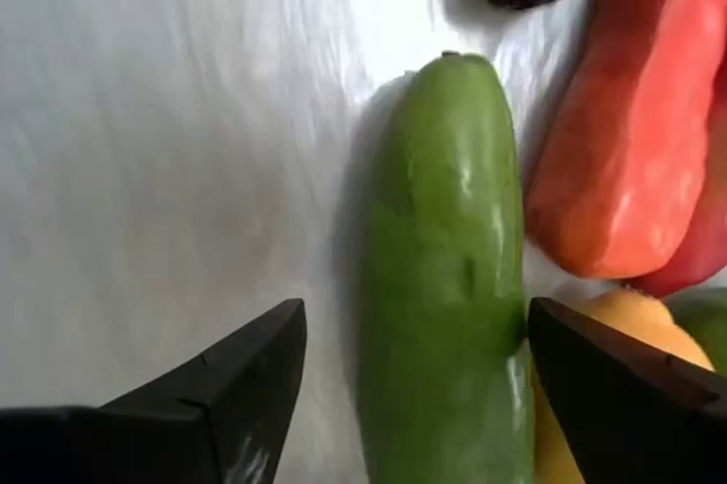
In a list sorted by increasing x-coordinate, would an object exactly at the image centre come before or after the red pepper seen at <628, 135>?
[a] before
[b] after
a
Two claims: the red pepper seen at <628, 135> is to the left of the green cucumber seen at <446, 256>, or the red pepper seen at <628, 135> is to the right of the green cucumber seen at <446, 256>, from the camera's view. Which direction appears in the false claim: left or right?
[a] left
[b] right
a
